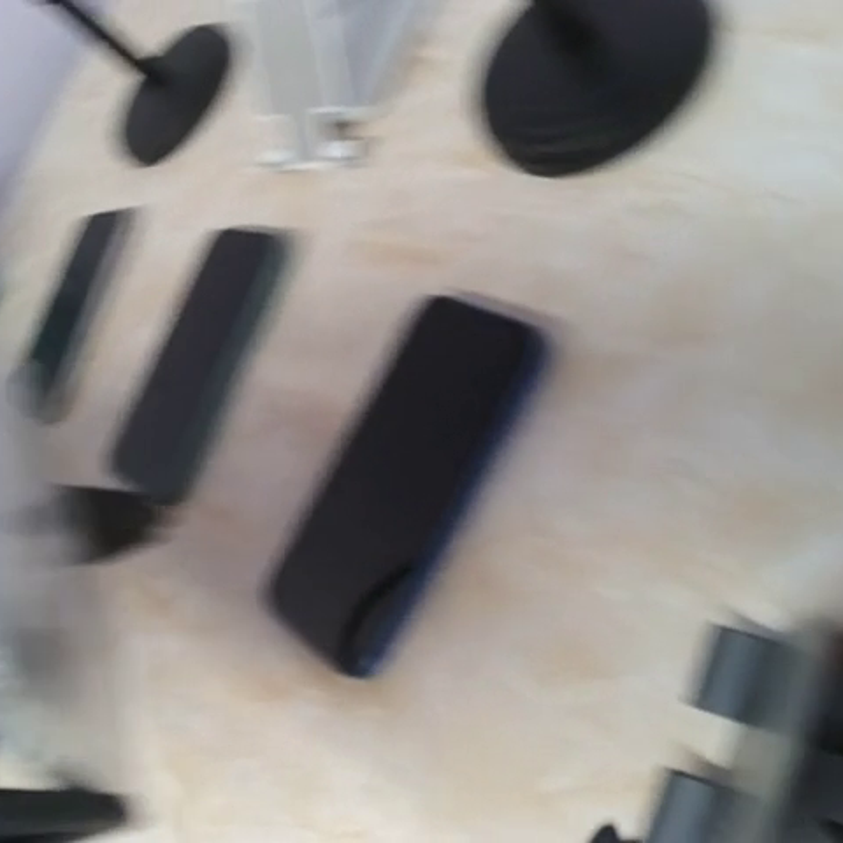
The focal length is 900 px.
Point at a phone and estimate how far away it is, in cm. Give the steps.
Location: (366, 548)
Edges: (311, 648), (499, 308)
Apparent span = √((499 - 311)² + (648 - 308)²) = 389 px
Physical span ≈ 14.8 cm
Depth = focal length × physical span / apparent span = 900 × 14.8 / 389 = 34.2 cm
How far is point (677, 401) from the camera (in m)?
0.29
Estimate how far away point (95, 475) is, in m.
0.50
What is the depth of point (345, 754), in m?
0.32
